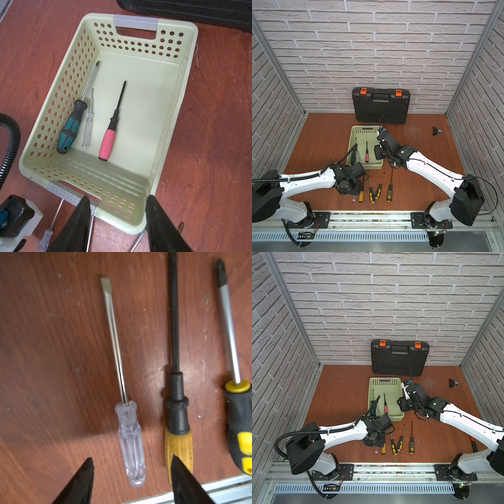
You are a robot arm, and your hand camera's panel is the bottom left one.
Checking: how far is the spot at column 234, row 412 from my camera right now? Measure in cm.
Roughly 10.2 cm
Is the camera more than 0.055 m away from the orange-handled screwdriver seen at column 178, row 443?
Yes
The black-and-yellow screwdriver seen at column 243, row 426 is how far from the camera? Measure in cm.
Roughly 10.1 cm
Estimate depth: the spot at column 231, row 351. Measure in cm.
Roughly 9.2 cm
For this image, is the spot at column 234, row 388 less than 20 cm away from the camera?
Yes
